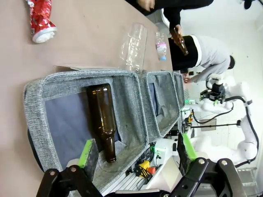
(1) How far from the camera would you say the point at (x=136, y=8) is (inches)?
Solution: 25.7 inches
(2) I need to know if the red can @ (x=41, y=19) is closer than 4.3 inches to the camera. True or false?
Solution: false
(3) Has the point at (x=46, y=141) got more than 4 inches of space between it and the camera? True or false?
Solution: true
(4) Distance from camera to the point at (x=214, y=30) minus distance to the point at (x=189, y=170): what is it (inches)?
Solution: 101.1 inches
